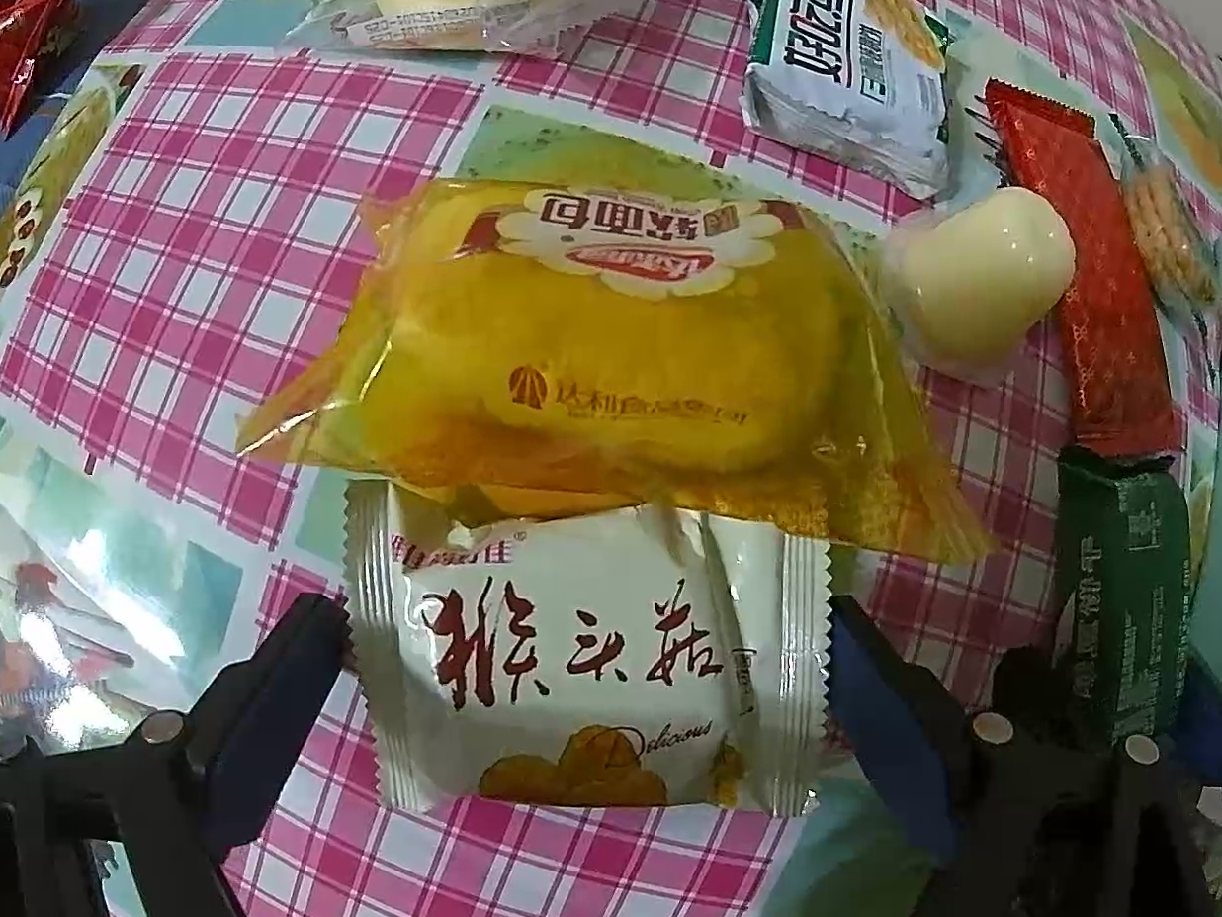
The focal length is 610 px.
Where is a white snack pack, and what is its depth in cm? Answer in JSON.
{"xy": [632, 658], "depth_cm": 9.2}
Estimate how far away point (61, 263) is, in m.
0.129
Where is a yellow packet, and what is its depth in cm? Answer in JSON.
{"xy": [615, 345], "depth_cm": 7.7}
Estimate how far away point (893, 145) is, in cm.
11.8
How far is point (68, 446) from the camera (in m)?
0.119
